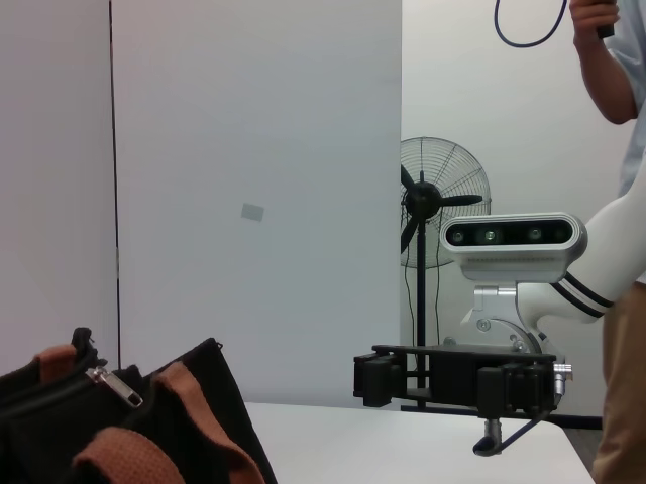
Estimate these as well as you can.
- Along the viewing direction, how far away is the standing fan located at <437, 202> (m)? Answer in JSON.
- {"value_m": 2.29}
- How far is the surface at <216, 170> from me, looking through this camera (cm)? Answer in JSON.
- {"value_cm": 84}
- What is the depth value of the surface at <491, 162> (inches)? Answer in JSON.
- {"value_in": 94}
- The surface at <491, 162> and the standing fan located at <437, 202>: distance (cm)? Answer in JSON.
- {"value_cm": 29}
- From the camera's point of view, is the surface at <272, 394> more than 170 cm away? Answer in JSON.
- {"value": false}
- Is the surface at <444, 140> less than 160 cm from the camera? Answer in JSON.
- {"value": false}
